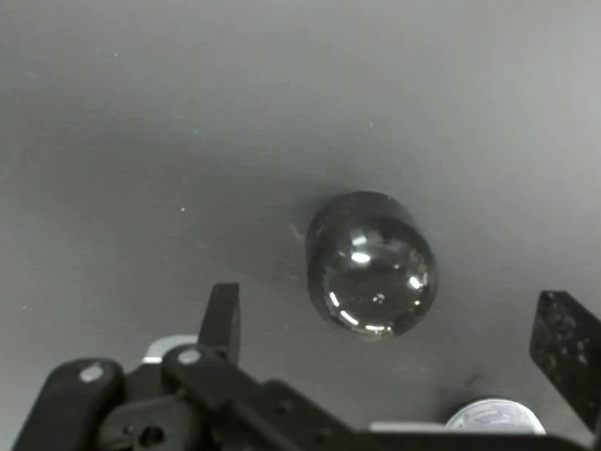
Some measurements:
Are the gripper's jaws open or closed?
Open
How far does the spot @ x=371, y=268 sit from the spot at x=519, y=93 in cm? A rough figure will do. Number only.
10
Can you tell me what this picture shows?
A shiny, dark-looking rounded object sits on a plain grey surface, with the black jaws of a gripper and part of a round silvery object at the bottom edge.
I'd like the distance from the camera to the spot @ x=371, y=268. Report lengths in cm. A rough figure will do. Number only.
21
depth from camera for the spot at x=383, y=4
Report lengths in cm. A rough figure will do. Number only.
22
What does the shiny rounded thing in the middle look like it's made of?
Glass or clear plastic
Estimate how far the spot at x=522, y=428 lies from the spot at x=383, y=4 in the physical scene. Report lengths in cm. A rough figure will do. Number only.
21
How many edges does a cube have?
Twelve
